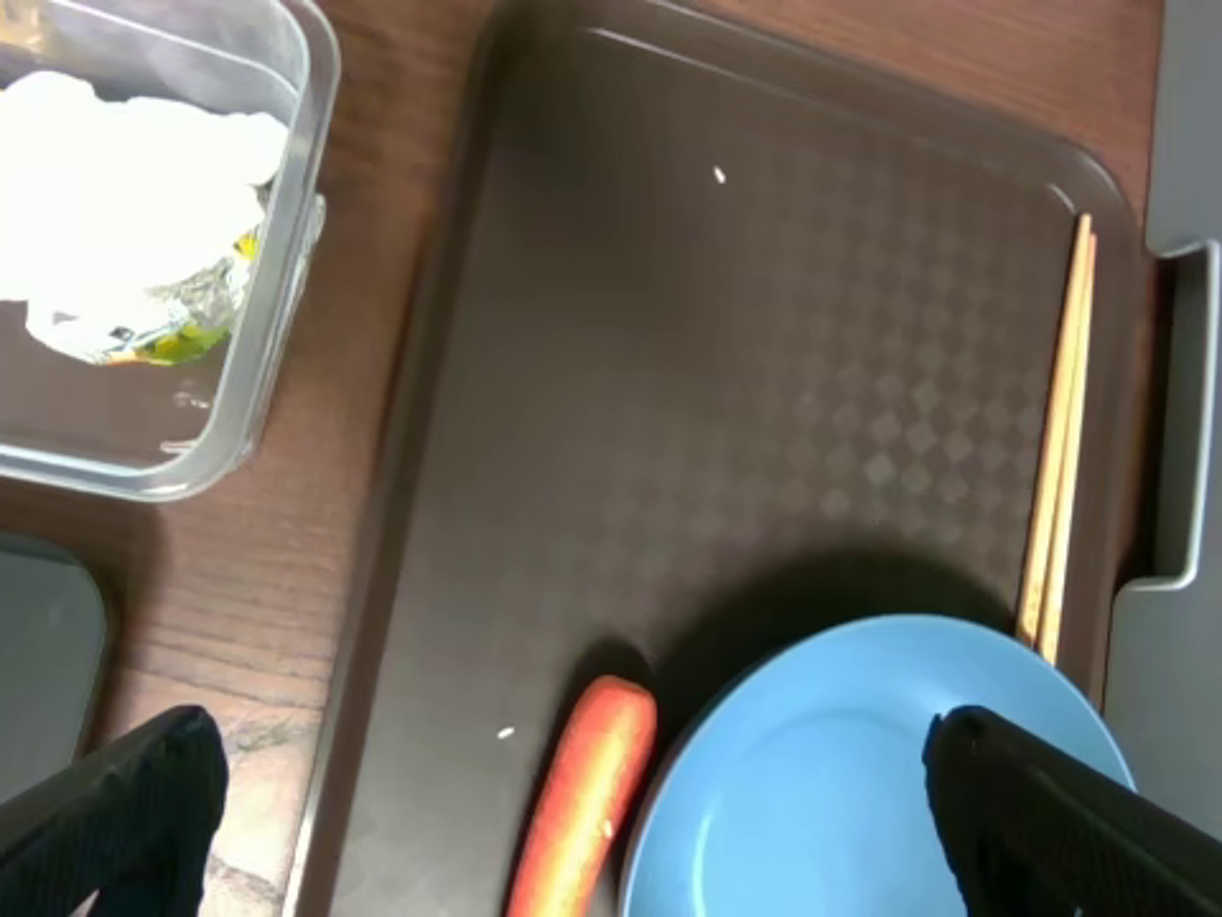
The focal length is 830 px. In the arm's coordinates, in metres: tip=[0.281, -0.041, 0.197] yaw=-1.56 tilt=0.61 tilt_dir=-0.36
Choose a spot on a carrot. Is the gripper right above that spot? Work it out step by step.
Carrot: at (607, 742)
Spot straight below the gripper: (433, 616)
Offset right in the image: about 0.056 m
Offset up in the image: about -0.040 m
Image right, in the arm's axes = (cos(yaw), sin(yaw)) = (cos(-1.56), sin(-1.56)) = (0.011, -1.000)
Image up, in the arm's axes = (-sin(yaw), cos(yaw)) = (1.000, 0.011)
Move = offset right * image right + offset up * image up = 0.056 * (0.011, -1.000) + (-0.040) * (1.000, 0.011) = (-0.039, -0.056) m
New position = tip + move = (0.281, -0.041) + (-0.039, -0.056) = (0.242, -0.097) m
Length of the move = sqrt((-0.039)^2 + (-0.056)^2) = 0.068 m
Lined up (within 0.02 m)? 0.068 >= 0.02, so no
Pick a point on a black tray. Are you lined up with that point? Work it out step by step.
Black tray: at (714, 457)
Spot straight below the gripper: (433, 616)
Offset right in the image: about 0.105 m
Offset up in the image: about 0.060 m
Image right, in the arm's axes = (cos(yaw), sin(yaw)) = (cos(-1.56), sin(-1.56)) = (0.011, -1.000)
Image up, in the arm's axes = (-sin(yaw), cos(yaw)) = (1.000, 0.011)
Move = offset right * image right + offset up * image up = 0.105 * (0.011, -1.000) + 0.060 * (1.000, 0.011) = (0.061, -0.104) m
New position = tip + move = (0.281, -0.041) + (0.061, -0.104) = (0.342, -0.145) m
Length of the move = sqrt(0.061^2 + (-0.104)^2) = 0.121 m
Lined up (within 0.02 m)? 0.121 >= 0.02, so no
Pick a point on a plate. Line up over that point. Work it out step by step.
Plate: at (787, 829)
Spot straight below the gripper: (433, 616)
Offset right in the image: about 0.134 m
Offset up in the image: about -0.080 m
Image right, in the arm's axes = (cos(yaw), sin(yaw)) = (cos(-1.56), sin(-1.56)) = (0.011, -1.000)
Image up, in the arm's axes = (-sin(yaw), cos(yaw)) = (1.000, 0.011)
Move = offset right * image right + offset up * image up = 0.134 * (0.011, -1.000) + (-0.080) * (1.000, 0.011) = (-0.079, -0.135) m
New position = tip + move = (0.281, -0.041) + (-0.079, -0.135) = (0.202, -0.176) m
Length of the move = sqrt((-0.079)^2 + (-0.135)^2) = 0.156 m
Lined up already (within 0.02 m)? 0.156 >= 0.02, so no
